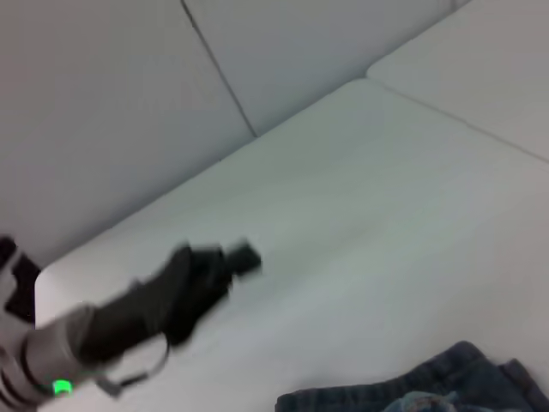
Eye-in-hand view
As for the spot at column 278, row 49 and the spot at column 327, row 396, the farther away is the spot at column 278, row 49.
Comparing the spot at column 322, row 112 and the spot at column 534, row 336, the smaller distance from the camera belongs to the spot at column 534, row 336.
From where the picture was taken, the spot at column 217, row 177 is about 31.2 inches away.
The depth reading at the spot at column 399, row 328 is 17.9 inches.
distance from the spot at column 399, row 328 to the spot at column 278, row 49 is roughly 19.6 inches
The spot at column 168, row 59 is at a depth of 29.0 inches.
